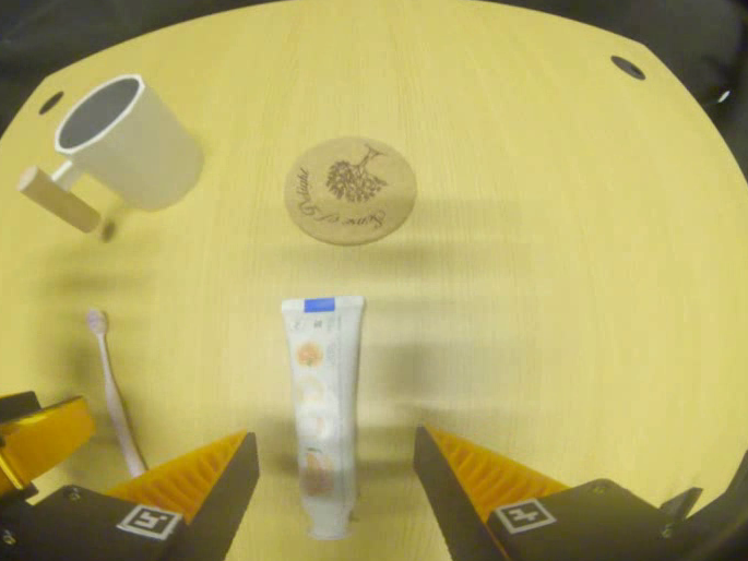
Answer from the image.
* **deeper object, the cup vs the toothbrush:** The toothbrush
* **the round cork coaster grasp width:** 0.098 meters
